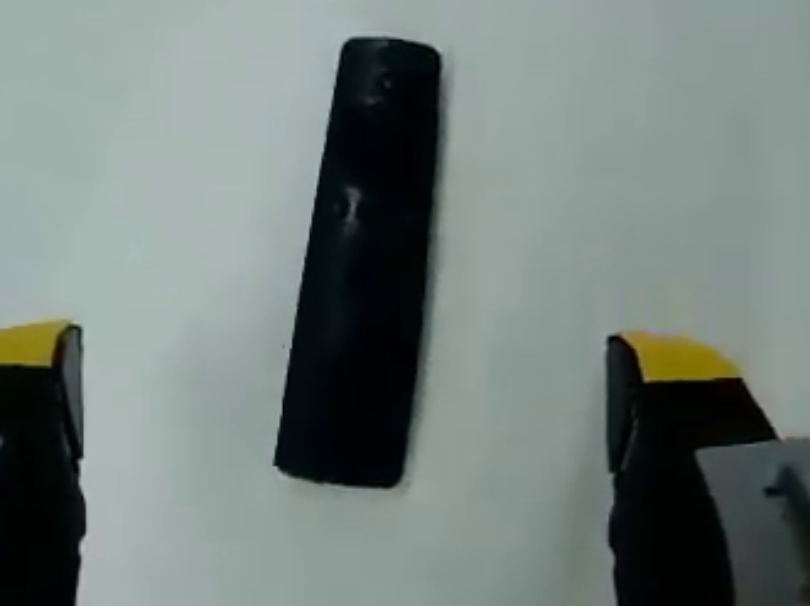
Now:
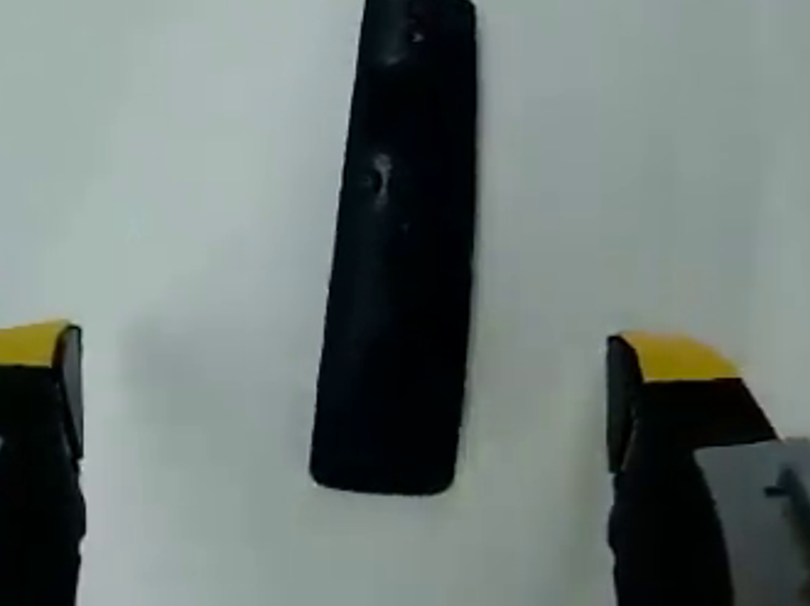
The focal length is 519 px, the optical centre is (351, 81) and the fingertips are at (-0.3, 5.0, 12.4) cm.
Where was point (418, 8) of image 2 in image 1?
[389, 56]
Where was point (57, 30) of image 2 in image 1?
[68, 61]
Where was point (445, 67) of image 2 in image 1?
[410, 109]
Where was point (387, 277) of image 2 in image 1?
[349, 291]
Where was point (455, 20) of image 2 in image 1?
[421, 68]
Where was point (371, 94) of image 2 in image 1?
[345, 128]
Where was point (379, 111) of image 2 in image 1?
[350, 145]
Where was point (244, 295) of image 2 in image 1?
[226, 306]
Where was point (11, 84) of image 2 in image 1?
[24, 110]
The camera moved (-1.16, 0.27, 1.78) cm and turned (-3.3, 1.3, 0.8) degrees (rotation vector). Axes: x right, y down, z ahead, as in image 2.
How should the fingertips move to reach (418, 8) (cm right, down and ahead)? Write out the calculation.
Match in image 1: (389, 56)
Lens distortion: small
Without the rotation = (389, 56) rotated by (3.3, -1.3, -0.8) degrees = (377, 26)
Shift in x = 377 - 418 = -41 px
Pixels from centre = 377 - 351 = 26 px
Depth = (focal length * move right - pixels from centre * move ahead) / shift = (519 * (-1.16) - 26 * 1.78) / (-41) = (-602.04 - 46.28) / (-41) = -648.32 / (-41) = 15.8 cm
Right of the camera = (x - centre x) * depth / focal length = (418 - 351) * 15.8 / 519 = 2.0 cm
Down from the camera = (y - centre y) * depth / focal length = (8 - 81) * 15.8 / 519 = -2.2 cm
From the fingertips = (right, down, depth) - fingertips = (2.0, -2.2, 15.8) - (-0.3, 5.0, 12.4) = (2.3, -7.2, 3.4) cm
Between the fingers? no
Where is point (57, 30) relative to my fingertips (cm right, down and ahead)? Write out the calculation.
Match in image 1: (68, 61)
Lens distortion: too large to triangulate
Estimated depth ≈ 17.4 cm
Right of the camera ≈ -11.2 cm
Down from the camera ≈ -1.9 cm
From the fingertips = (right, down, depth) - fingertips = (-11.2, -1.9, 17.4) - (-0.3, 5.0, 12.4) = (-10.9, -6.9, 5.0) cm
Between the fingers? no
